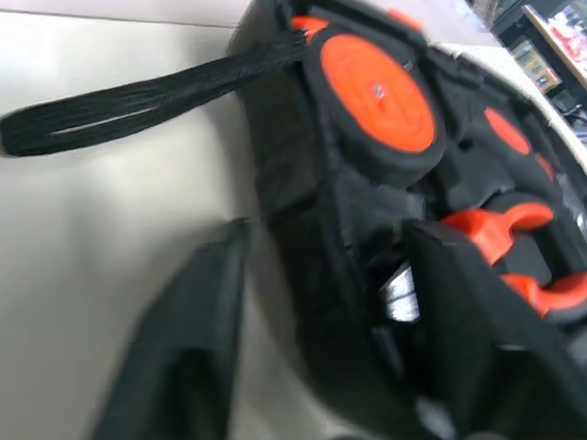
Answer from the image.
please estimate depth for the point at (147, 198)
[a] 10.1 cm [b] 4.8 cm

[a]

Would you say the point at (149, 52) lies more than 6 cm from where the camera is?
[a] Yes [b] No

[a]

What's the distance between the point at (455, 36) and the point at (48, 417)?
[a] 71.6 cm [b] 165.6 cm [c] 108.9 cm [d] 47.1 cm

[d]

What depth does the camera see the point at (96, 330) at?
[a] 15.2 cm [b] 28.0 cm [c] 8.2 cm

[c]

